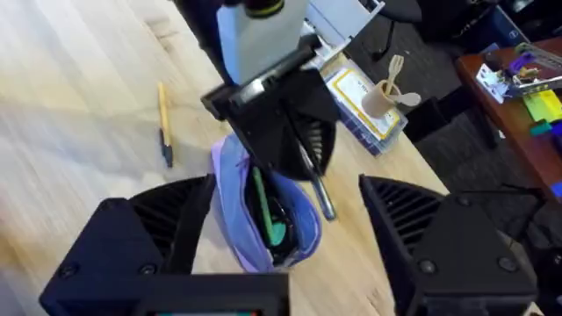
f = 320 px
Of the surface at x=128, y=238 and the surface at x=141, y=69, the surface at x=128, y=238 is higher.
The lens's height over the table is 0.463 meters.
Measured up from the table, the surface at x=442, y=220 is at 0.395 meters.
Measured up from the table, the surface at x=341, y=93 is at 0.034 meters.
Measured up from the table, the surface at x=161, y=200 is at 0.342 meters.
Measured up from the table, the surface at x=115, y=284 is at 0.365 meters.
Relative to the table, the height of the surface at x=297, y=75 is 0.284 meters.
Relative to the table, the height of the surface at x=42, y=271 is 0.000 meters.
